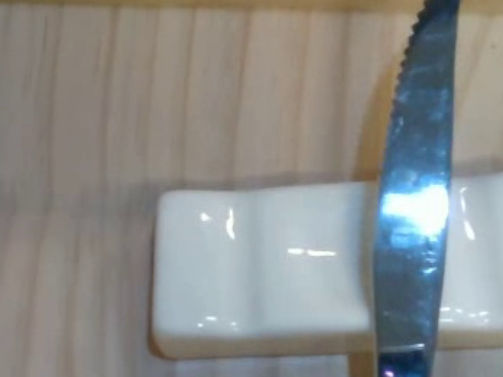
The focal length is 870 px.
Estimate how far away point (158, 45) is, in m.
0.26
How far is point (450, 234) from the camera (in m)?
0.22
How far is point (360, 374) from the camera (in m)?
0.23
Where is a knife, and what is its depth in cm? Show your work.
Pixel: (409, 246)
Opposite edges: (371, 263), (442, 269)
Size in pixels = sqrt((442 - 371)^2 + (269 - 263)^2) = 71 px
Physical size ≈ 1.7 cm
Depth = focal length * physical size / size in pixels = 870 * 1.7 / 71 = 20.8 cm
